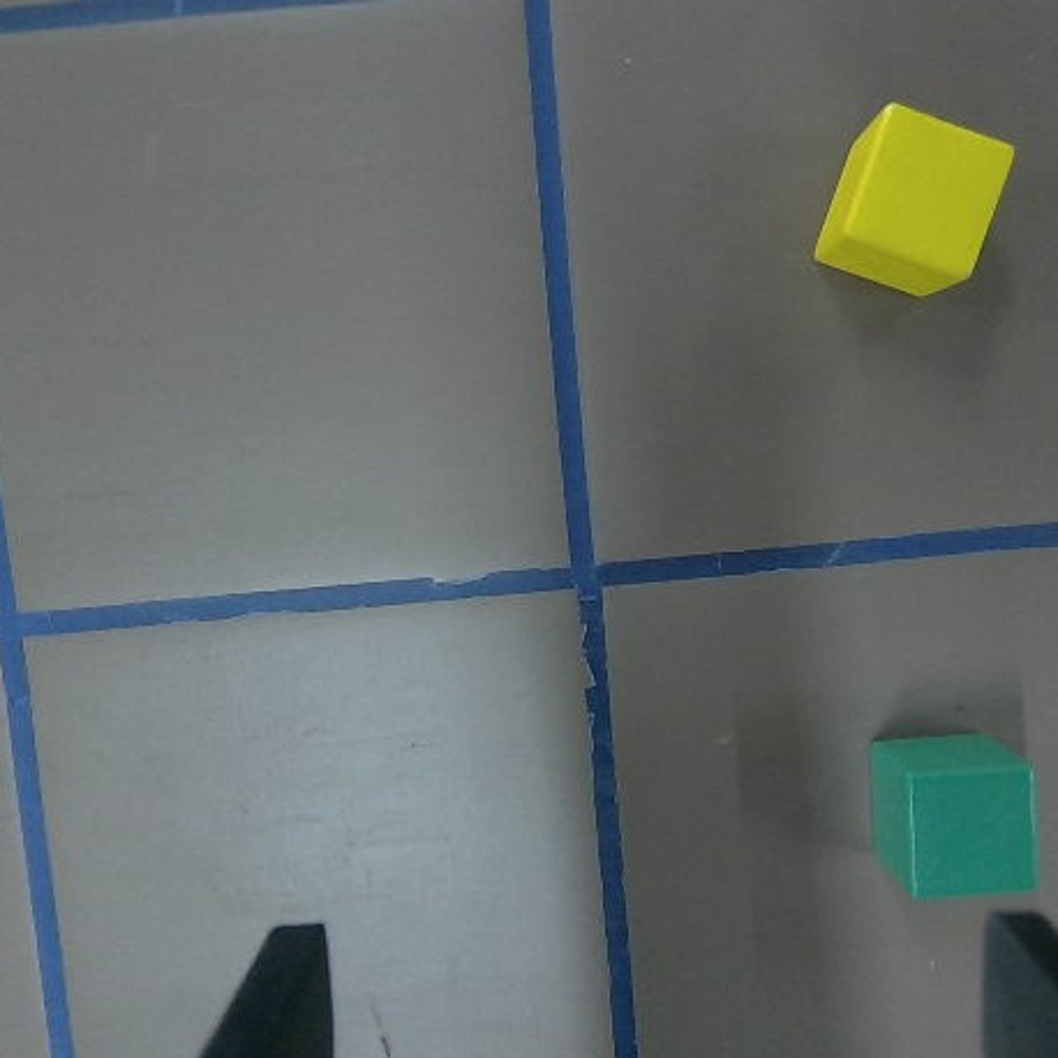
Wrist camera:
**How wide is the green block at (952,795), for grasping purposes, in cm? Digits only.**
6

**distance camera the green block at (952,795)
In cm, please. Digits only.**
40

